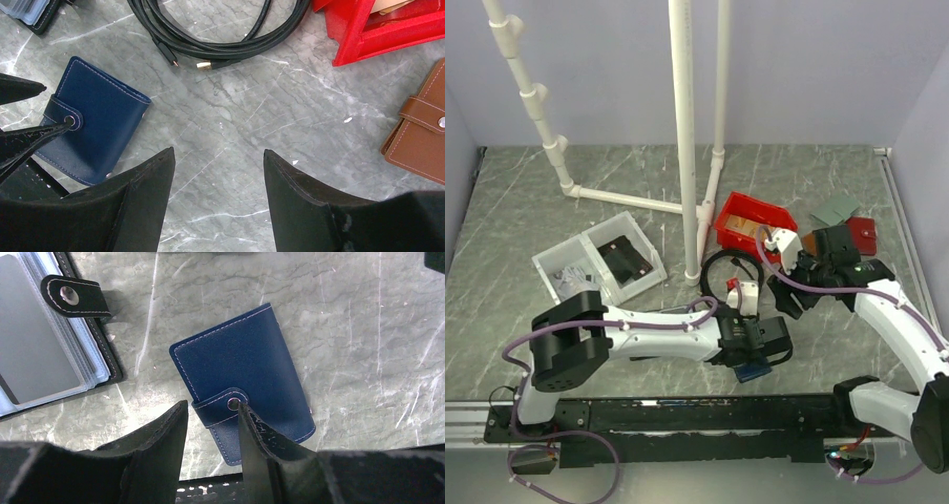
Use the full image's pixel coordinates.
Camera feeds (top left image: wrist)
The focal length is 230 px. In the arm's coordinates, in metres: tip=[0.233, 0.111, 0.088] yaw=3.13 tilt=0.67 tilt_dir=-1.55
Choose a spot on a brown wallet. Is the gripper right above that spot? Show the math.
Brown wallet: at (420, 131)
Where the gripper would land: (223, 126)
Error right in the image ~ 0.182 m
Error up in the image ~ 0.001 m
Image right, in the arm's axes = (cos(yaw), sin(yaw)) = (cos(3.13), sin(3.13)) = (-1.000, 0.012)
Image up, in the arm's axes = (-sin(yaw), cos(yaw)) = (-0.012, -1.000)
Move = error right * image right + error up * image up = 0.182 * (-1.000, 0.012) + 0.001 * (-0.012, -1.000) = (-0.182, 0.001) m
Target = tip + move = (0.233, 0.111) + (-0.182, 0.001) = (0.051, 0.112) m
Length of the move = sqrt((-0.182)**2 + 0.001**2) = 0.182 m
Lined up (within 0.02 m)? 0.182 >= 0.02, so no
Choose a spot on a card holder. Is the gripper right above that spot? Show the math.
Card holder: at (100, 126)
Where the gripper would land: (223, 126)
Error right in the image ~ -0.113 m
Error up in the image ~ 0.006 m
Image right, in the arm's axes = (cos(yaw), sin(yaw)) = (cos(3.13), sin(3.13)) = (-1.000, 0.012)
Image up, in the arm's axes = (-sin(yaw), cos(yaw)) = (-0.012, -1.000)
Move = error right * image right + error up * image up = -0.113 * (-1.000, 0.012) + 0.006 * (-0.012, -1.000) = (0.113, -0.007) m
Target = tip + move = (0.233, 0.111) + (0.113, -0.007) = (0.346, 0.104) m
Length of the move = sqrt(0.113**2 + (-0.007)**2) = 0.113 m
Lined up (within 0.02 m)? 0.113 >= 0.02, so no
